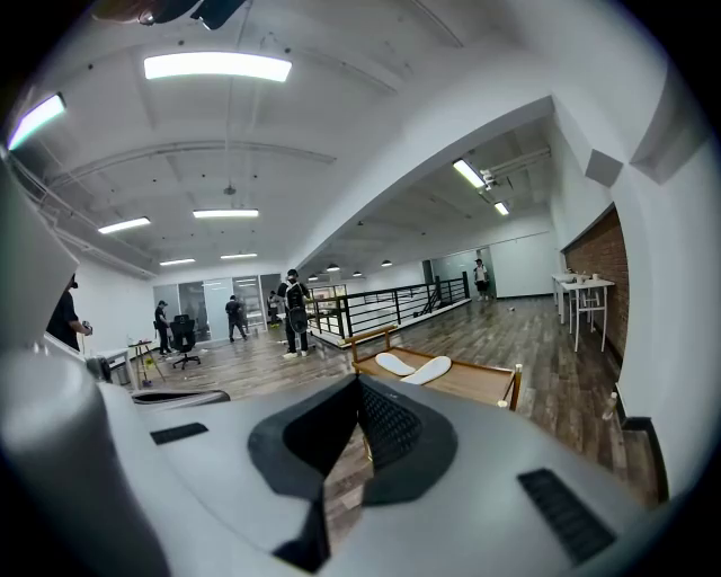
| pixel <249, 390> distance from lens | 1.74 meters |
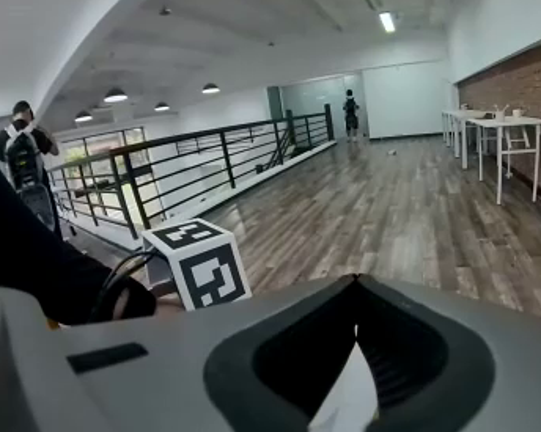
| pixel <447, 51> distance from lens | 3.27 meters |
